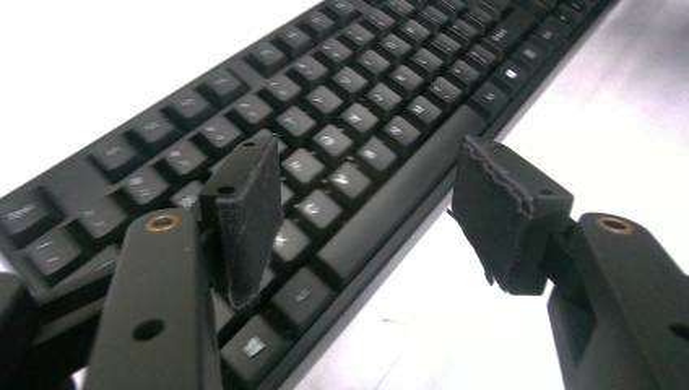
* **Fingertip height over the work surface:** 59 mm
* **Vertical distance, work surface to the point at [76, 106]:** 0 mm
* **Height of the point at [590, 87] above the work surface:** 0 mm
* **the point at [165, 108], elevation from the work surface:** 19 mm
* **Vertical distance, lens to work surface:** 152 mm
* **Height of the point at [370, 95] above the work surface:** 20 mm
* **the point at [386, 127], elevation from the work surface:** 19 mm
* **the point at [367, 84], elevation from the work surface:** 19 mm
